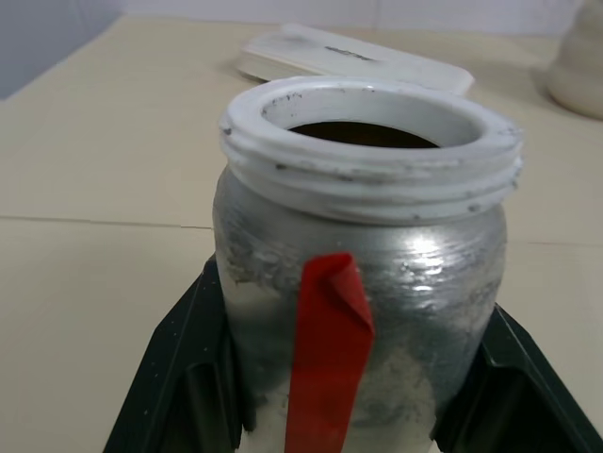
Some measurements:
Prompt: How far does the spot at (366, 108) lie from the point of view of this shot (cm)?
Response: I'd estimate 7.0 cm.

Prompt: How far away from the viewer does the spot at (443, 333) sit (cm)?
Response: It's 5.5 cm away.

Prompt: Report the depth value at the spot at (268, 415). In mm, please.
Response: Roughly 63 mm.

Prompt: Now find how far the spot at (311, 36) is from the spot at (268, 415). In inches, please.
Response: Just about 17.2 in.

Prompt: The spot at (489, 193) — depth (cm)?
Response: Close to 5.5 cm.

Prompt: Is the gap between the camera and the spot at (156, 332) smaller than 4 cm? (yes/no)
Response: no

